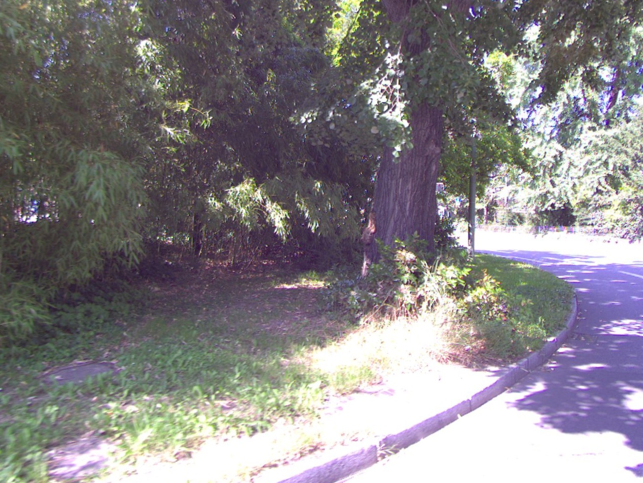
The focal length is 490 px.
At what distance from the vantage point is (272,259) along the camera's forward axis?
1228 cm

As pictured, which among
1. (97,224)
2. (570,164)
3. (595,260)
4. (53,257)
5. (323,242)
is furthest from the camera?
(570,164)

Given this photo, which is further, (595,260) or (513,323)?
(595,260)

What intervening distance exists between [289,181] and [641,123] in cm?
2934

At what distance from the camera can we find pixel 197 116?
8.18 meters

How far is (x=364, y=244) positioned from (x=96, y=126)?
394cm

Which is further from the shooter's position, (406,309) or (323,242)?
(323,242)

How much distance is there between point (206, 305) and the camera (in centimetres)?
638

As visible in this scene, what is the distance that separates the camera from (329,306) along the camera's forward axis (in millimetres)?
6326

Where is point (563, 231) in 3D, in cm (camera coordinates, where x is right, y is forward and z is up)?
(1824, 3911, 75)

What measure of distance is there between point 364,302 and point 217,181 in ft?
14.8

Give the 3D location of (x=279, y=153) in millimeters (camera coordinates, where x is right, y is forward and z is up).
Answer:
(-916, 10617, 1844)

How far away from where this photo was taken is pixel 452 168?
626 inches

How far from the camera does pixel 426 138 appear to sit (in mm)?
6519

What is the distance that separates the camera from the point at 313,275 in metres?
10.1

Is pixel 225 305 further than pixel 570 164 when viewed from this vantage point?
No

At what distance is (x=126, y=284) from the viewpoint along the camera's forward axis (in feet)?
22.6

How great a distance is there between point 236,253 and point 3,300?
6.92 metres

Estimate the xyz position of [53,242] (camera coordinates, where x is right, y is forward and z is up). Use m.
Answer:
(-2.98, 5.24, -0.01)

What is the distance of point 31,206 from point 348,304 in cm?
374

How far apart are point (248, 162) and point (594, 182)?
3314cm

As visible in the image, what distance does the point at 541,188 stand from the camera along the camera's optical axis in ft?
131

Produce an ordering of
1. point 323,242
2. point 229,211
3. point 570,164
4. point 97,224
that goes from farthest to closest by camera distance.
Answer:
point 570,164 → point 323,242 → point 229,211 → point 97,224
